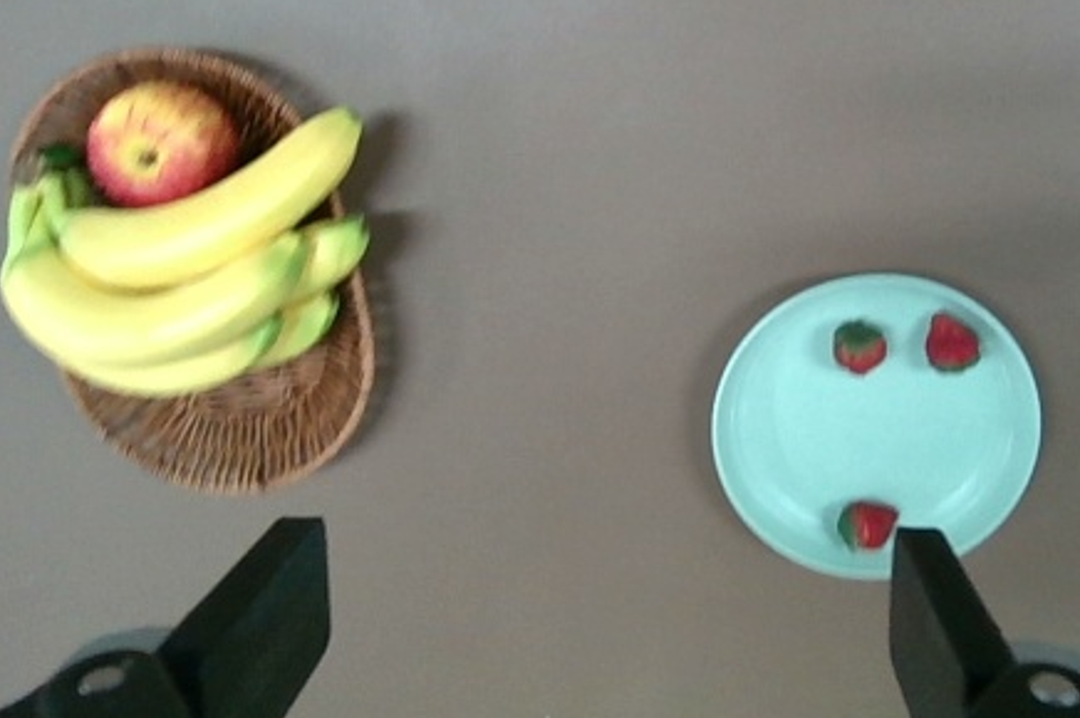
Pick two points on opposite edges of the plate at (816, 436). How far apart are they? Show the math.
True size ≈ 20.0 cm
Edge pixels: (718, 474), (1032, 373)
Size in the image = √((1032 − 718)² + (474 − 373)²) = 330 px
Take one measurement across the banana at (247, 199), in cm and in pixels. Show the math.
True size ≈ 16.2 cm
Edge pixels: (76, 266), (353, 158)
Size in the image = √((353 − 76)² + (266 − 158)²) = 297 px
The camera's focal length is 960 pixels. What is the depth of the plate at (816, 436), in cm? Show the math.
Depth = focal length × true size ÷ size in the image = 960 × 20.0 ÷ 330 = 58.2 cm
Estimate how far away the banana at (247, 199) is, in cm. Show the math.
Depth = focal length × true size ÷ size in the image = 960 × 16.2 ÷ 297 = 52.4 cm
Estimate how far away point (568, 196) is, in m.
0.588
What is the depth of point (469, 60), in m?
0.573
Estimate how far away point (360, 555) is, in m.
0.648
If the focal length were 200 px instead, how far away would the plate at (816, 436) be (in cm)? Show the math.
Depth = focal length × true size ÷ size in the image = 200 × 20.0 ÷ 330 = 12.1 cm
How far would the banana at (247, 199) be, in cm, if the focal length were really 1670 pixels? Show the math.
Depth = focal length × true size ÷ size in the image = 1670 × 16.2 ÷ 297 = 91.1 cm
